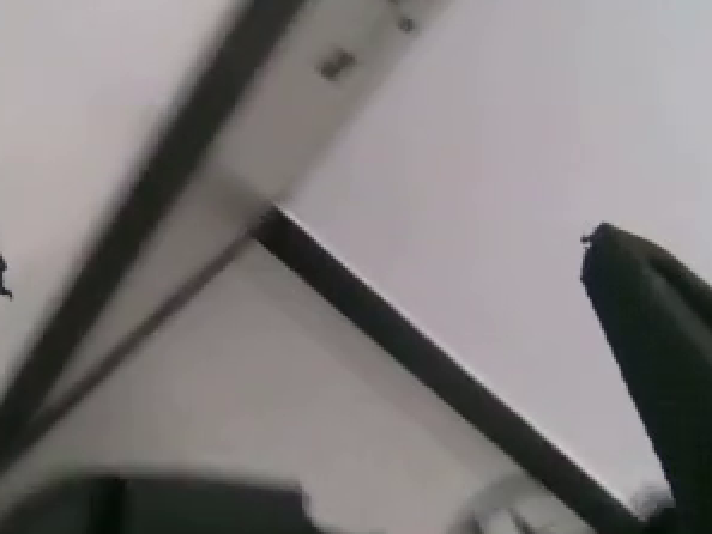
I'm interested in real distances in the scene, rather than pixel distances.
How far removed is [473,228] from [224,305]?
403mm

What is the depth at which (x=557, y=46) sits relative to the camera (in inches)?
44.69

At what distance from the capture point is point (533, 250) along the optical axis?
1.222 metres

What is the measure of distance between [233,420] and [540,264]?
0.512 metres

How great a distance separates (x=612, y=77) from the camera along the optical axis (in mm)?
1122

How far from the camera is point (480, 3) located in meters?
1.153

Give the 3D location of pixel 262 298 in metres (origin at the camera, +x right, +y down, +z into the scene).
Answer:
(-0.159, 0.051, 1.285)

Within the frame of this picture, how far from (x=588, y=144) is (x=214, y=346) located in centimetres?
60.2

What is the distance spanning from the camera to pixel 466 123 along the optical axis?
3.950 ft

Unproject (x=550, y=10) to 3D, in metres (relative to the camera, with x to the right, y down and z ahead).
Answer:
(0.256, -0.349, 1.125)

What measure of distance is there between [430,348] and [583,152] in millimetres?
367

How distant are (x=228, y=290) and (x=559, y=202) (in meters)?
0.513

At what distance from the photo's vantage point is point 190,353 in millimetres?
1117

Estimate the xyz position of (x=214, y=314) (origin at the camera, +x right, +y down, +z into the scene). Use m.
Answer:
(-0.222, 0.074, 1.198)

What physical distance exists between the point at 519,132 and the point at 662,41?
8.31 inches

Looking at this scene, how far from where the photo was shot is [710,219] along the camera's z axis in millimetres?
1131

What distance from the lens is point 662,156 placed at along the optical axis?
112.9 centimetres

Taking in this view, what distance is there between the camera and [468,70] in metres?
1.182
